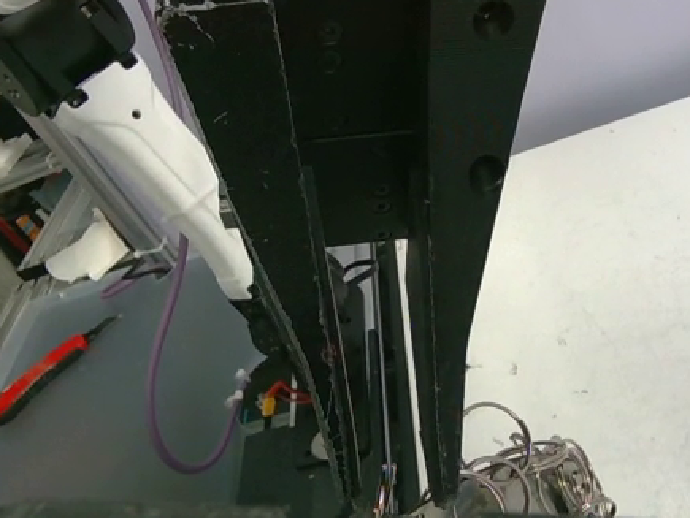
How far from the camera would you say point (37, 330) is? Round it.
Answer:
The camera is 0.90 meters from point (37, 330).
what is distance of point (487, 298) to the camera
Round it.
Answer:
Looks like 0.59 meters.
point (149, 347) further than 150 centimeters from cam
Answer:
no
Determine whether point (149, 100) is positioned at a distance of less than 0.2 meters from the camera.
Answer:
no
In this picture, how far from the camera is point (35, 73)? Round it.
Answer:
Estimated at 0.40 meters.
